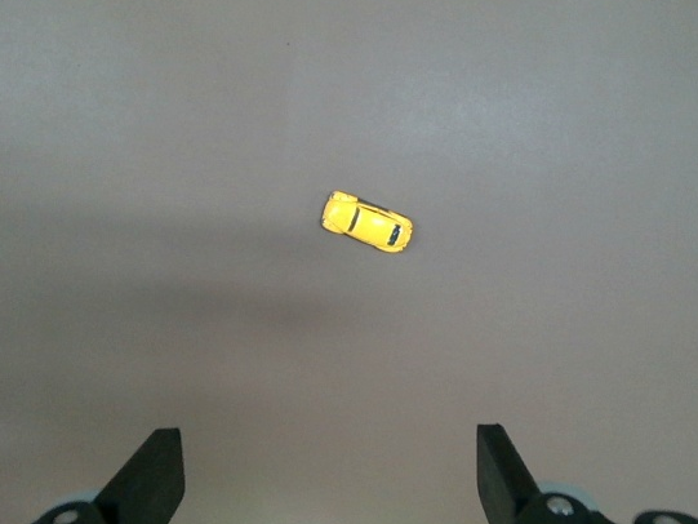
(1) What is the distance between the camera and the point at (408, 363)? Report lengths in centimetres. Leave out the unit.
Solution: 63.9
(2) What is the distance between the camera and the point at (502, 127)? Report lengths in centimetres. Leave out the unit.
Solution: 57.7
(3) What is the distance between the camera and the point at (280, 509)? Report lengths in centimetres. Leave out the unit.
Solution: 69.1
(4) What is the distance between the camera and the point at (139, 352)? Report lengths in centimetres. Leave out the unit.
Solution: 65.9
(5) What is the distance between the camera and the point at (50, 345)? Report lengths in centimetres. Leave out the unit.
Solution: 66.4
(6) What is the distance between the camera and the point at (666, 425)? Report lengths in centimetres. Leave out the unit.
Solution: 63.2
